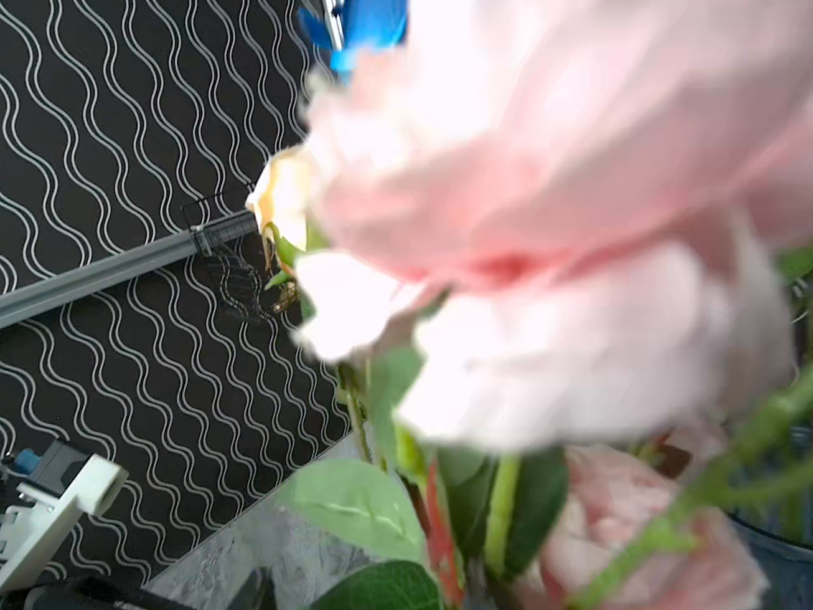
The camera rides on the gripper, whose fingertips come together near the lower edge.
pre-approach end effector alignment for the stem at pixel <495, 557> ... right by 1.1 inches, then up by 0.3 inches
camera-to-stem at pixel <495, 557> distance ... 3.7 inches
